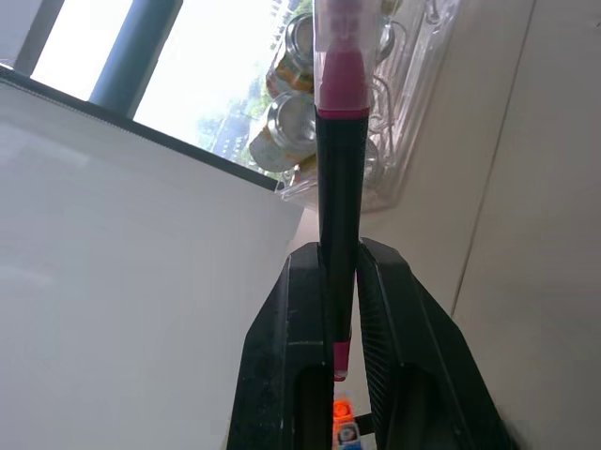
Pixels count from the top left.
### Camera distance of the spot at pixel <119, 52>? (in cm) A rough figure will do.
75 centimeters

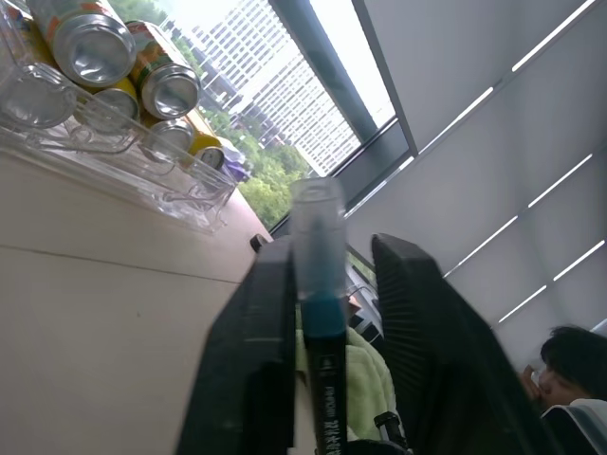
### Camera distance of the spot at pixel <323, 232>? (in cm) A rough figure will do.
8 centimeters

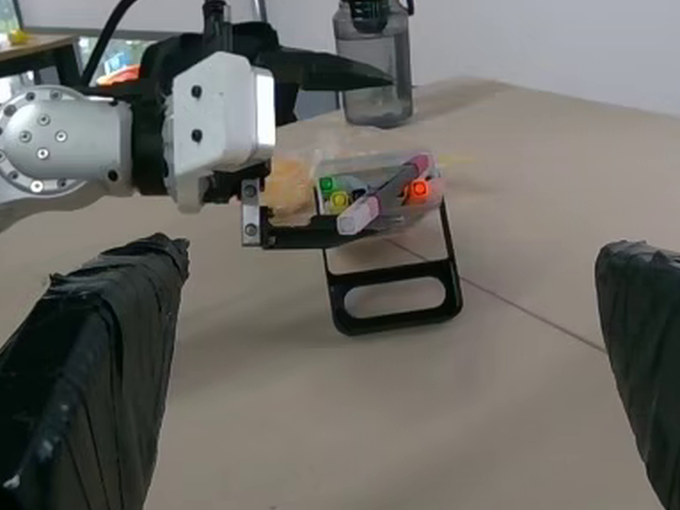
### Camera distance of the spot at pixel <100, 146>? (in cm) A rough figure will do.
32 centimeters

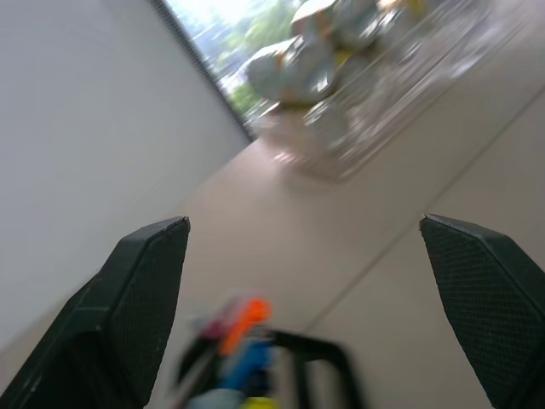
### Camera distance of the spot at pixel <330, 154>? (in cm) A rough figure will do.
35 centimeters

